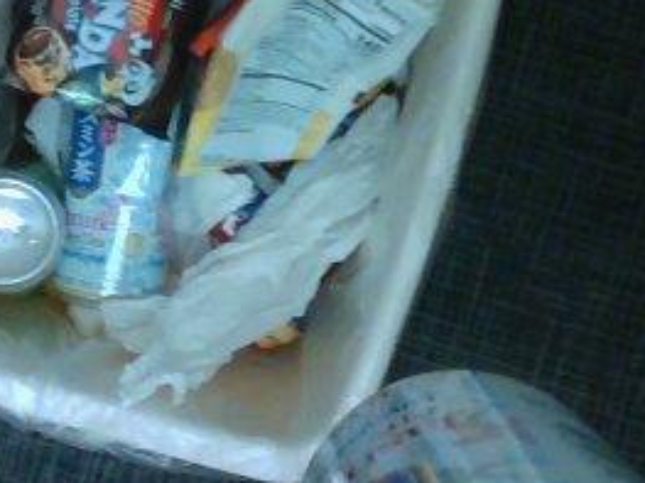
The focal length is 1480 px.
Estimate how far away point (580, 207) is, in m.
0.819
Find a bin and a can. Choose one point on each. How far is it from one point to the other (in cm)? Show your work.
Bin: pixel (256, 422), depth ≈ 62.7 cm
Can: pixel (6, 219), depth ≈ 62.7 cm
Offset across the image ≈ 13.6 cm
Depth offset = 62.7 − 62.7 = 0.0 cm
Straight-line distance = √(offset across the image² + depth offset²) = √(13.6² + 0.0²) = 13.6 cm
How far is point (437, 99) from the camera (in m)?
0.585
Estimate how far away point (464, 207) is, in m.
0.814
